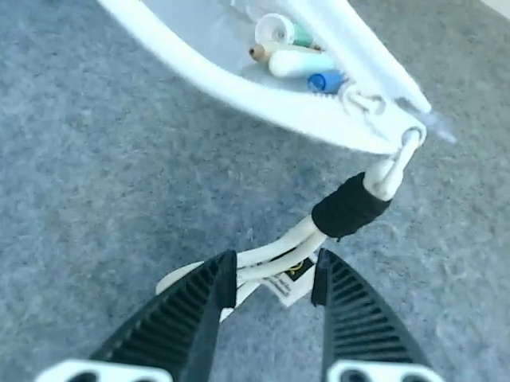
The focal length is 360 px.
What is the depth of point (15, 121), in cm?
21.1
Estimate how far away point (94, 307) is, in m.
0.17
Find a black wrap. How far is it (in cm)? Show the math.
Position in the image: (346, 208)
Edge pixels: (335, 191), (363, 225)
Size in the image = √((363 − 335)² + (225 − 191)²) = 44 px
True size ≈ 1.6 cm
Distance = focal length × true size / size in the image = 360 × 1.6 / 44 = 13.1 cm
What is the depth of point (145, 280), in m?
0.17
